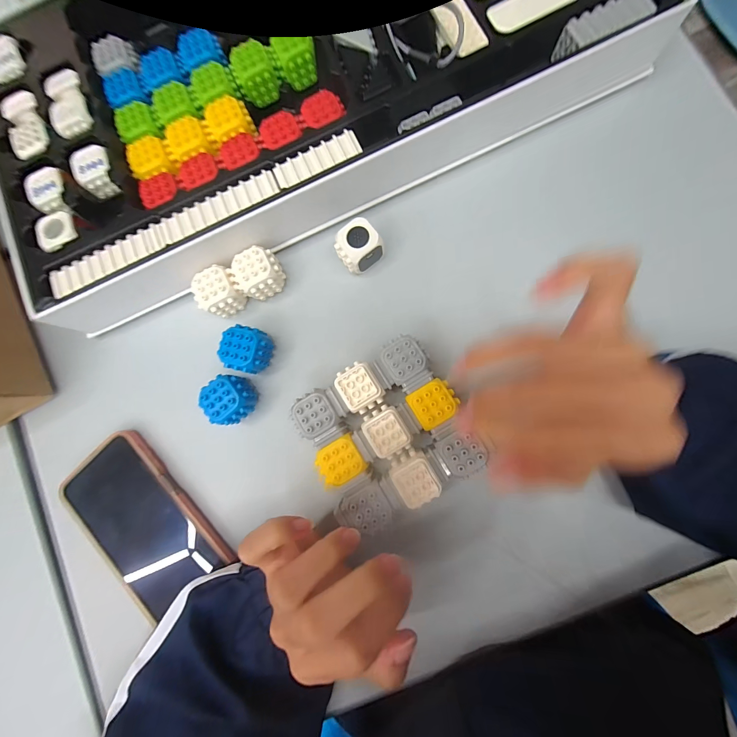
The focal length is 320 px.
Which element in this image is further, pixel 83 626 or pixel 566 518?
pixel 83 626

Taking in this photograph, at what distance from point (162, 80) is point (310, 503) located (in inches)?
15.22

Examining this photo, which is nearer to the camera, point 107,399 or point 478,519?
point 478,519

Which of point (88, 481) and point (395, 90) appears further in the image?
point (88, 481)

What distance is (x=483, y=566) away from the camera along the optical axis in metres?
0.251

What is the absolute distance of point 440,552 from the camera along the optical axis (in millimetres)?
255

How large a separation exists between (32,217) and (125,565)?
29.9 centimetres

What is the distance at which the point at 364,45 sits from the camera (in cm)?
25.1

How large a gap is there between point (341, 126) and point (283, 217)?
0.082 m

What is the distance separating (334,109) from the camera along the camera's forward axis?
0.253 meters

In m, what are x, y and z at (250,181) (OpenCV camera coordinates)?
(-0.092, -0.146, 0.246)

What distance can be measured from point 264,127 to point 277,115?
15 millimetres

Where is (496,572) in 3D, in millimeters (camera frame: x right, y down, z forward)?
(101, 161, 248)

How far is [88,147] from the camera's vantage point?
0.877 feet

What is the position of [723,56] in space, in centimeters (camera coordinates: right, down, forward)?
(102.6, -90.1, 91.2)

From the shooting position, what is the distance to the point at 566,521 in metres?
0.245

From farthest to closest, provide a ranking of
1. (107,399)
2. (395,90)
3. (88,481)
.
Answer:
(107,399) → (88,481) → (395,90)

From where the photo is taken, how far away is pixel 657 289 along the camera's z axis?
0.360m

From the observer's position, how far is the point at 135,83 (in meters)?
0.278

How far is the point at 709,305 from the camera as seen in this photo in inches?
12.97

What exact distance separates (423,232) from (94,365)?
329 millimetres

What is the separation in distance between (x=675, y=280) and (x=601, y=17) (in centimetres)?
25.6

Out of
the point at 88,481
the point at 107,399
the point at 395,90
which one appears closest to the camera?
the point at 395,90
